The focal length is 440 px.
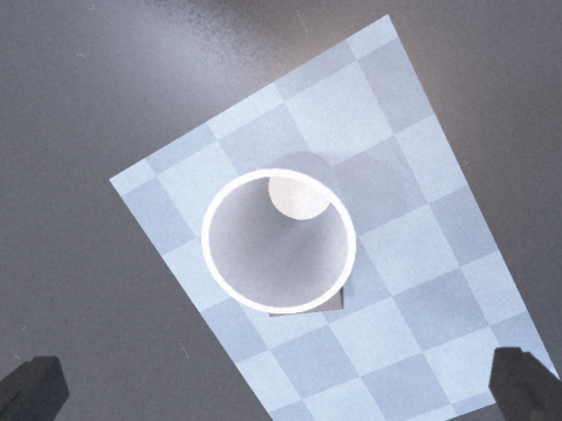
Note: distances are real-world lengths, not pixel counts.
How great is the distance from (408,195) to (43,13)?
0.830 ft

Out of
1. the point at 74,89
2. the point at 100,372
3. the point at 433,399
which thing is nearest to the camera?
the point at 74,89

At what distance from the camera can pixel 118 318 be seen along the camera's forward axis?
0.342m

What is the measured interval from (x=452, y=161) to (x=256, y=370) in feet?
0.683

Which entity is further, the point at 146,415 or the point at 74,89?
the point at 146,415

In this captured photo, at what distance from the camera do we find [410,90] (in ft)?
0.854

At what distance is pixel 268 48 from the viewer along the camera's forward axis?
0.266 m

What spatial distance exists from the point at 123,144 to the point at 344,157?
0.479 feet

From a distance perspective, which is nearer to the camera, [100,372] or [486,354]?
[486,354]

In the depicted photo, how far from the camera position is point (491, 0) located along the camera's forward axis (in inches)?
9.44

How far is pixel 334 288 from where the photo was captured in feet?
0.646

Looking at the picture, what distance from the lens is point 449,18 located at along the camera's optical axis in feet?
0.806

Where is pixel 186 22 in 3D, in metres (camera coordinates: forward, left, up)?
(0.269, 0.056, 0.113)

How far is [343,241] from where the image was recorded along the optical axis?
20.9 centimetres

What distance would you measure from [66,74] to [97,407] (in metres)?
0.263

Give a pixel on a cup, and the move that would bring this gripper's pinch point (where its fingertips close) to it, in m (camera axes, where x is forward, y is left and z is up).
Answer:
(281, 235), offset (0.155, -0.002, 0.026)

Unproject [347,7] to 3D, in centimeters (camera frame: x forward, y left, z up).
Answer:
(25.2, -3.8, 11.7)

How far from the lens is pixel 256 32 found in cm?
26.4
